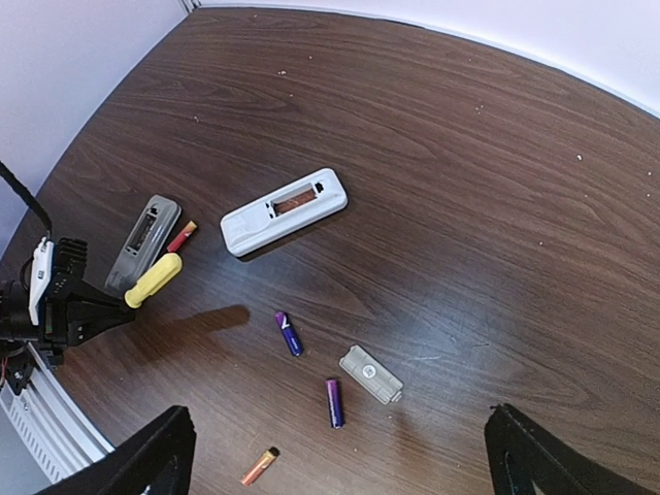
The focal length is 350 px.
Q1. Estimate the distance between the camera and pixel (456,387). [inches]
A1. Roughly 10.8 inches.

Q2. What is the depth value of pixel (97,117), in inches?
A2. Roughly 20.5 inches.

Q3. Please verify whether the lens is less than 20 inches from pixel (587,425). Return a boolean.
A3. True

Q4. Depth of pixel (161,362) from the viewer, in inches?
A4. Roughly 12.7 inches.

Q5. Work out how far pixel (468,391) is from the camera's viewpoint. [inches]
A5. Roughly 10.7 inches.

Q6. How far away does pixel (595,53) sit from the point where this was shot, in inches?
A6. Roughly 13.9 inches.

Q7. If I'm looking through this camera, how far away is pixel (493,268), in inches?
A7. Roughly 12.2 inches.

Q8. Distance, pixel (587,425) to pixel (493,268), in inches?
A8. Roughly 7.2 inches.

